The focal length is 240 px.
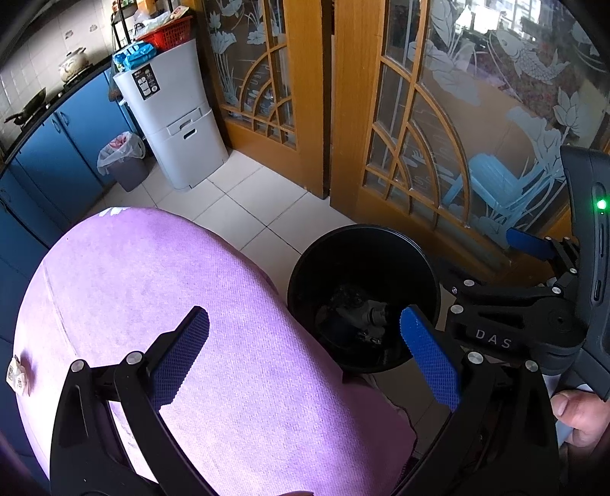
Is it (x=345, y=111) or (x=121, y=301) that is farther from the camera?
(x=345, y=111)

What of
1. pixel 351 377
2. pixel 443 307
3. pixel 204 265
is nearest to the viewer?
pixel 204 265

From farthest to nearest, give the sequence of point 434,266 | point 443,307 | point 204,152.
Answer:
point 204,152, point 443,307, point 434,266

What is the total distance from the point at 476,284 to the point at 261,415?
0.513 ft

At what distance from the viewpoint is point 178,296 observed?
16.9 cm

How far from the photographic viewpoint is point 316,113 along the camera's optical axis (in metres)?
0.64

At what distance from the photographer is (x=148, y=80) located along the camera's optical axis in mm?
558

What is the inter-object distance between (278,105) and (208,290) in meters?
0.76

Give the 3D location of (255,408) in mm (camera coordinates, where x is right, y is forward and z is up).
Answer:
(-33, 127, -108)

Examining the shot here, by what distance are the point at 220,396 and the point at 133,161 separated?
55.32 inches

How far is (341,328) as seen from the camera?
0.45 meters

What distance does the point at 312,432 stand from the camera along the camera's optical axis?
0.12 metres

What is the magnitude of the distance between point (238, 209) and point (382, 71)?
30.55 inches

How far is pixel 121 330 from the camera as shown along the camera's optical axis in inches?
6.02

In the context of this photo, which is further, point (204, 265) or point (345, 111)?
point (345, 111)

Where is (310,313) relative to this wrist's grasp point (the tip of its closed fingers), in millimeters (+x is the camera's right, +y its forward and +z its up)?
(14, 336, -105)

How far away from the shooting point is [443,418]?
1.714 feet

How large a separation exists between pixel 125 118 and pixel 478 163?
5.613 feet

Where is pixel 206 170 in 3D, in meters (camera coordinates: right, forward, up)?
(-0.501, 1.081, 0.381)

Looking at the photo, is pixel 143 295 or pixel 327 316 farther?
pixel 327 316

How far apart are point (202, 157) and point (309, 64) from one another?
0.73 metres

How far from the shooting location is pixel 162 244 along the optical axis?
0.19 m

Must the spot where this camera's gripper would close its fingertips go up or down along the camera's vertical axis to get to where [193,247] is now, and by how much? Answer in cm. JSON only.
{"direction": "up", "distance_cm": 3.3}

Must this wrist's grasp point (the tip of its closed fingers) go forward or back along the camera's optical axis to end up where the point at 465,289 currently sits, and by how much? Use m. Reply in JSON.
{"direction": "back", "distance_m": 0.021}

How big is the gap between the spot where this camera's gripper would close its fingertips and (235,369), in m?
0.07

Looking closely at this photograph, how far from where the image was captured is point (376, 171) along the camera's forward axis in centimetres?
64.7

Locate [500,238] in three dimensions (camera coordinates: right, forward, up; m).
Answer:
(0.524, 0.466, 0.018)
